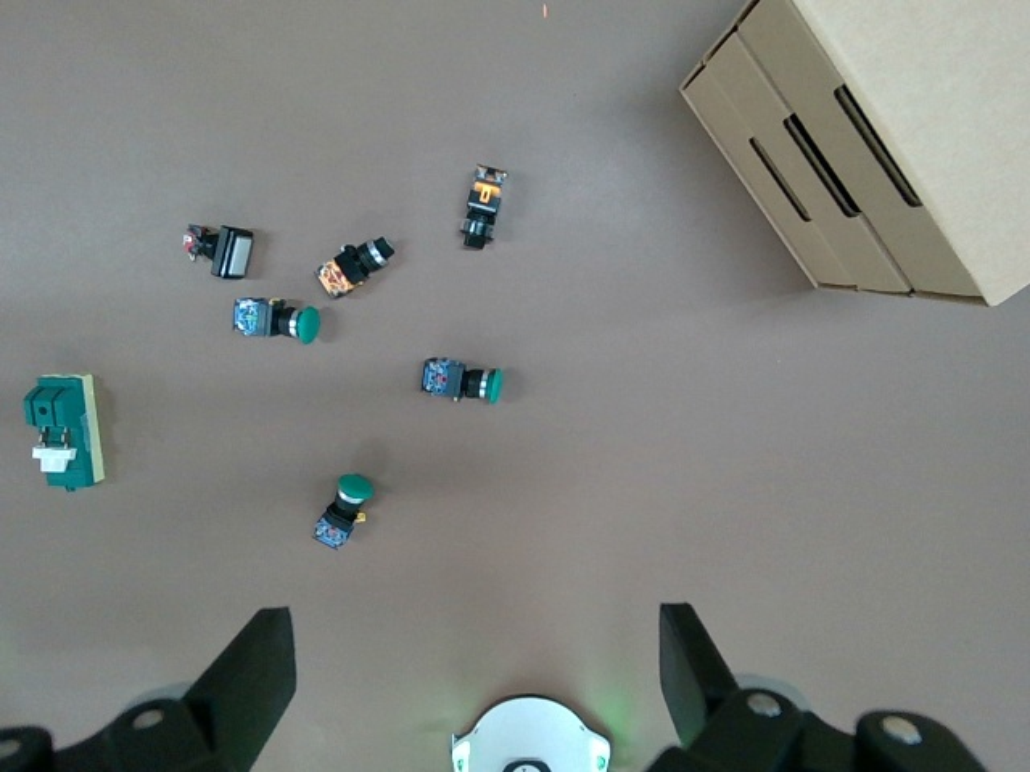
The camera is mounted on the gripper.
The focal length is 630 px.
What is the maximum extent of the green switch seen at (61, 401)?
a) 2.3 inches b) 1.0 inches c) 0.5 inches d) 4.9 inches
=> d
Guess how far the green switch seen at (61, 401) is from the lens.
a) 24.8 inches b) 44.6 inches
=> a
